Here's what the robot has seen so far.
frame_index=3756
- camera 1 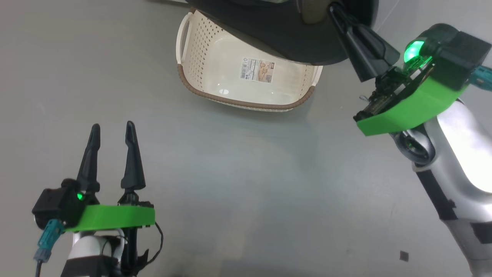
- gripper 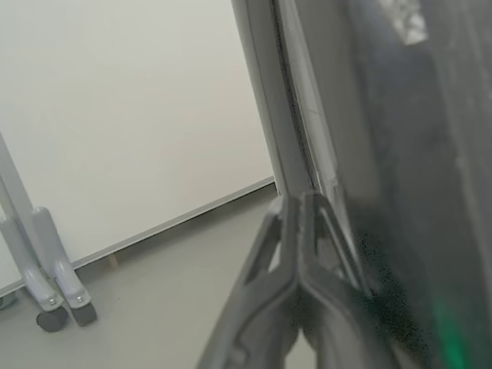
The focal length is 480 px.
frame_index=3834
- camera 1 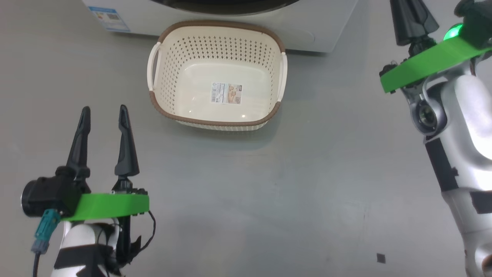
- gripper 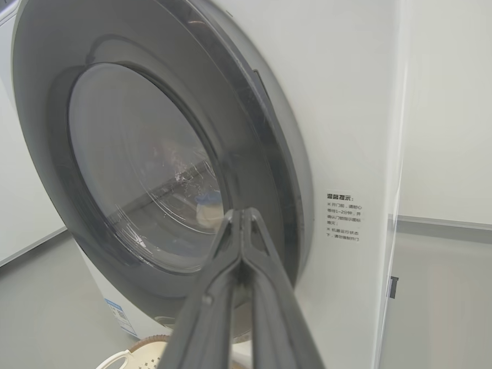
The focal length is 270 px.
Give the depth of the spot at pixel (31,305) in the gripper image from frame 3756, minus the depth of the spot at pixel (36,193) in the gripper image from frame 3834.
7.1 inches.
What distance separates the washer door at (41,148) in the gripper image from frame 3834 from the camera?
About 16.3 inches.
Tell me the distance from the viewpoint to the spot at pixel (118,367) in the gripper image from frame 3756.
About 36.6 inches.
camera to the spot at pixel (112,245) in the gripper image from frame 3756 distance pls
About 51.8 inches.
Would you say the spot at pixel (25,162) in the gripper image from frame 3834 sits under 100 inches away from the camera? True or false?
True.
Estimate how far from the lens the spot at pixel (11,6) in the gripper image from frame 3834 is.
About 14.8 inches.
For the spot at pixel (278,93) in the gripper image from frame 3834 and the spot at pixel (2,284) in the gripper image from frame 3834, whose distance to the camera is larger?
The spot at pixel (2,284) in the gripper image from frame 3834.
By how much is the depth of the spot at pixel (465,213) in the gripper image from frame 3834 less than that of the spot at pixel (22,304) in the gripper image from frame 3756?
20.1 inches.
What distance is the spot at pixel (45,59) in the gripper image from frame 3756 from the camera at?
About 45.6 inches.
